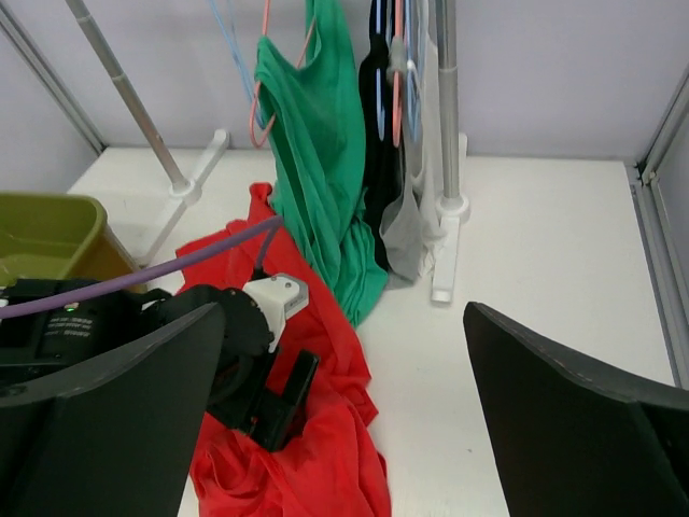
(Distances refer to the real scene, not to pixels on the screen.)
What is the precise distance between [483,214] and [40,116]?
94.8 centimetres

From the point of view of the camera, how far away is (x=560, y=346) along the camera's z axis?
10.2 cm

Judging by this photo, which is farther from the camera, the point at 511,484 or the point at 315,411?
the point at 315,411

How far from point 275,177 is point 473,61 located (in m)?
0.410

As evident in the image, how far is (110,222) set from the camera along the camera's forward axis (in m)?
0.825

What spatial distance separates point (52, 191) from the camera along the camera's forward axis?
94.5 centimetres

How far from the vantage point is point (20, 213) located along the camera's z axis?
672 millimetres

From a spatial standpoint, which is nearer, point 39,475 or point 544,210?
point 39,475

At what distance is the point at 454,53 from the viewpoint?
1.604 ft

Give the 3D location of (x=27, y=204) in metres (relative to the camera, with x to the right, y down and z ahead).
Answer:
(-0.495, -0.093, 0.647)

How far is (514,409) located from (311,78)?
54.5 cm

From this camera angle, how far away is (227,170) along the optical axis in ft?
2.860

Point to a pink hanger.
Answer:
[253,123]

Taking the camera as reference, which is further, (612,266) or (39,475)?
(612,266)

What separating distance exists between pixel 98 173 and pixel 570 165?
97.4 cm

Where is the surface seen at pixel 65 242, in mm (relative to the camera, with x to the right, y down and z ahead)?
(-477, -36, 707)

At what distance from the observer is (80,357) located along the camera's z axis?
0.256 meters

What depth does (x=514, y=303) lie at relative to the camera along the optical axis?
58.0cm
